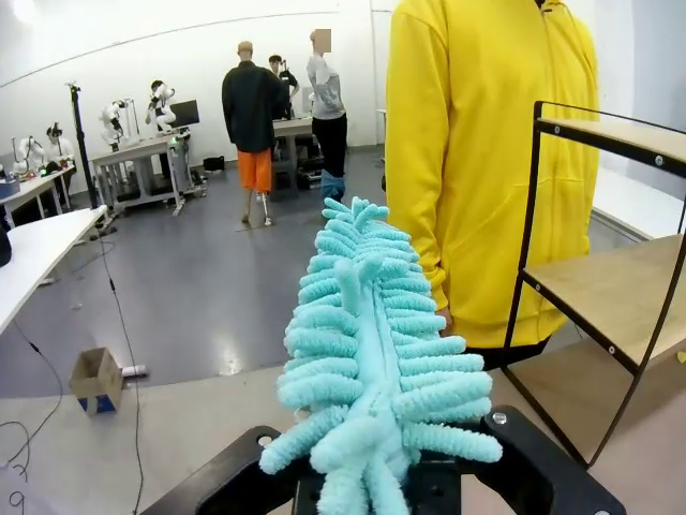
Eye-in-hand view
Query: The shelf seen at (x=628, y=291) — depth (meters)? Round it. Answer in a sentence.
Result: From where the picture was taken, the shelf seen at (x=628, y=291) is about 0.4 metres away.
Query: Give me the range from the camera to pixel (x=107, y=485). (Unit: meters) Round it. Answer in a sentence.
Result: Pixel (x=107, y=485) is at a depth of 1.2 metres.
Query: How far does the camera sit from pixel (x=271, y=42) (meters)? Round it. Answer in a sentence.
Result: The image puts pixel (x=271, y=42) at a depth of 5.1 metres.
Query: What's the spatial distance between the shelf seen at (x=628, y=291) and pixel (x=463, y=15) (meters)? Round it. Answer in a sentence.
Result: The actual distance between the shelf seen at (x=628, y=291) and pixel (x=463, y=15) is close to 0.5 metres.
Query: Depth to pixel (x=135, y=89), please. (Unit: meters) Round it. Answer in a sentence.
Result: The distance between the lens and pixel (x=135, y=89) is 4.8 metres.
Query: Is it pixel (x=74, y=34) or pixel (x=422, y=240) that's farther from the camera? Answer in a sentence.
Result: Of pixel (x=74, y=34) and pixel (x=422, y=240), the one farther from the camera is pixel (x=74, y=34).
Query: Out of pixel (x=463, y=15) and pixel (x=653, y=179), which is closer in? Answer in a sentence.
Result: Of the two, pixel (x=463, y=15) and pixel (x=653, y=179), the one nearest the camera is pixel (x=463, y=15).
Query: Find the distance between pixel (x=107, y=485) and pixel (x=422, y=240). (Unit: meters) Round it. Answer in a sentence.
Result: A straight line from pixel (x=107, y=485) to pixel (x=422, y=240) would be 1.6 metres long.
